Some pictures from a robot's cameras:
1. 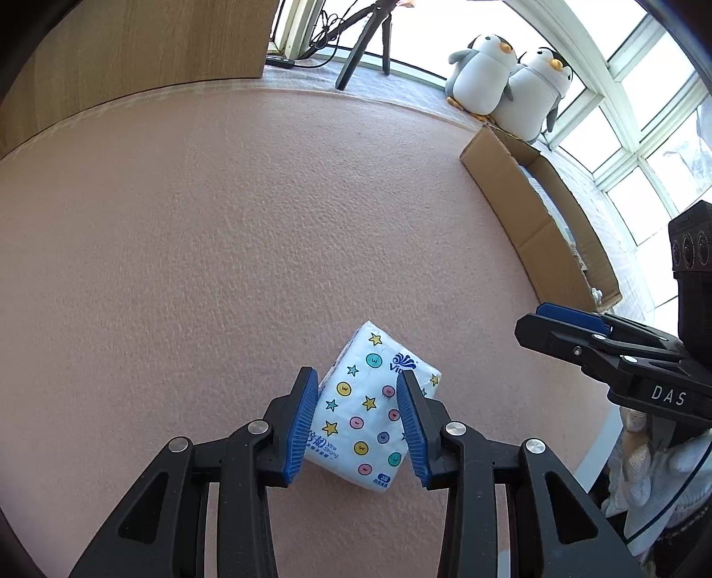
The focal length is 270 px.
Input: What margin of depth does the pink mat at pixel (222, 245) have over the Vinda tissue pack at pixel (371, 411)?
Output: 0.04 meters
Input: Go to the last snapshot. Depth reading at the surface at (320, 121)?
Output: 0.25 meters
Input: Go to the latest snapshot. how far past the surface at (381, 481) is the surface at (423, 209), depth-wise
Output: 0.13 meters
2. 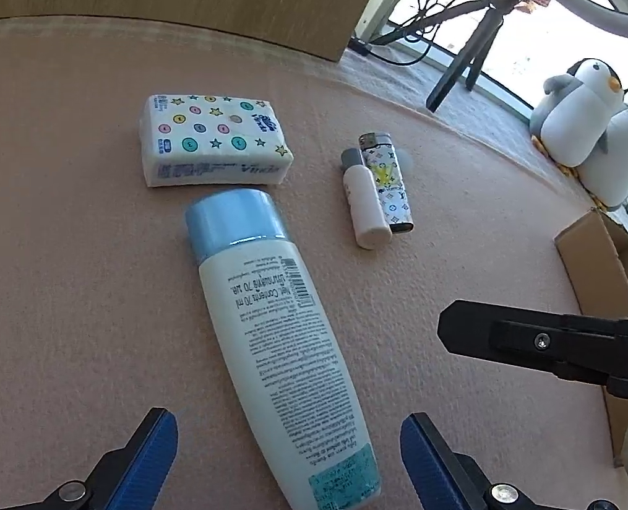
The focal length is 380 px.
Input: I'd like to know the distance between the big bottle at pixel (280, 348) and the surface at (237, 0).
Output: 0.32 meters
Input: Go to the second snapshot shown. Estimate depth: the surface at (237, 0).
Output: 0.29 meters
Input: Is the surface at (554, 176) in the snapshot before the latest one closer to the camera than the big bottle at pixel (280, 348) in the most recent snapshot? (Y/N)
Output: N
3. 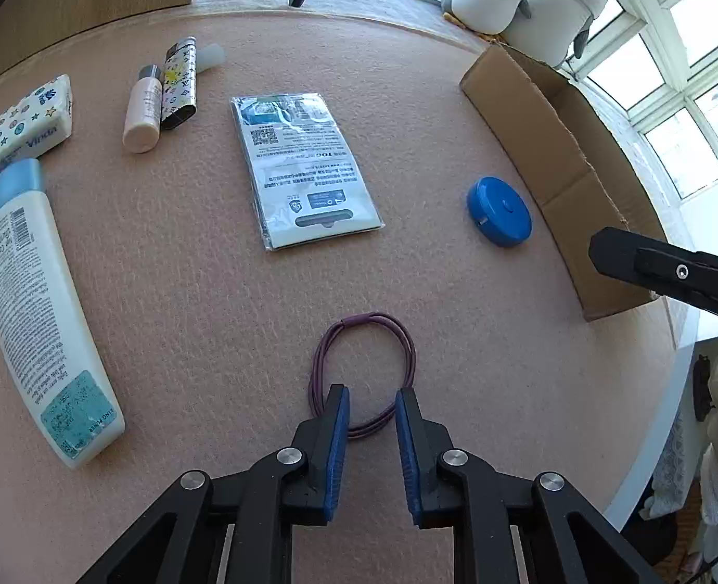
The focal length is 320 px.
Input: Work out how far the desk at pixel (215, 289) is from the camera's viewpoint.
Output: 0.12 meters
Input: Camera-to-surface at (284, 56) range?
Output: 0.19 meters
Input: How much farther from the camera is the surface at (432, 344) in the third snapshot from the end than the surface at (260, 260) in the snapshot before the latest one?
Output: 0.03 meters
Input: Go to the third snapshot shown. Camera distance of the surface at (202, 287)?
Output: 0.12 meters
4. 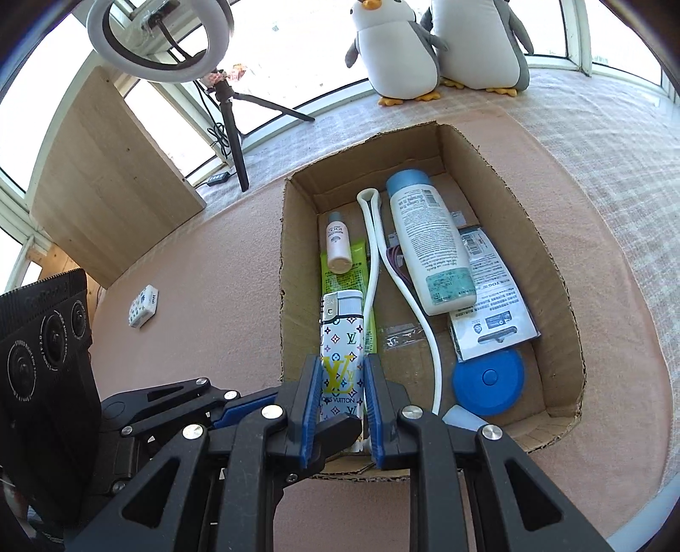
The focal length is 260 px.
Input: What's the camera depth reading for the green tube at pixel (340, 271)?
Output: 0.22 meters
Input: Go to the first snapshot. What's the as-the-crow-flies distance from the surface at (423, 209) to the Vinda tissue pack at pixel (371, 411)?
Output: 0.19 meters
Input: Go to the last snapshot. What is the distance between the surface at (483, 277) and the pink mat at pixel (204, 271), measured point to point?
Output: 0.35 meters
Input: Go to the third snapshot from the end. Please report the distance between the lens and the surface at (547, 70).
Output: 0.53 meters
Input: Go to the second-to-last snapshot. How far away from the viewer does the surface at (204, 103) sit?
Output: 0.15 meters
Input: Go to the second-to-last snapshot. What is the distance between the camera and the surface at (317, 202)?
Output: 0.15 meters
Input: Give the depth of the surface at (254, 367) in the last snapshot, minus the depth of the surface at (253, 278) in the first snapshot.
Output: 0.09 meters
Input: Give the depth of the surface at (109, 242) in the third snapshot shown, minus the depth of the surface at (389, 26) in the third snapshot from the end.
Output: -0.30 meters
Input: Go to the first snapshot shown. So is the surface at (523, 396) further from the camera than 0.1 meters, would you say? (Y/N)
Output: Y
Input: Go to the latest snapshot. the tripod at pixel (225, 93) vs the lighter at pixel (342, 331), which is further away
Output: The tripod
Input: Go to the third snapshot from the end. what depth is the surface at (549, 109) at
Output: 0.52 meters
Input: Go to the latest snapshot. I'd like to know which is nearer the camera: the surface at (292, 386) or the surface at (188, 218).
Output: The surface at (292, 386)
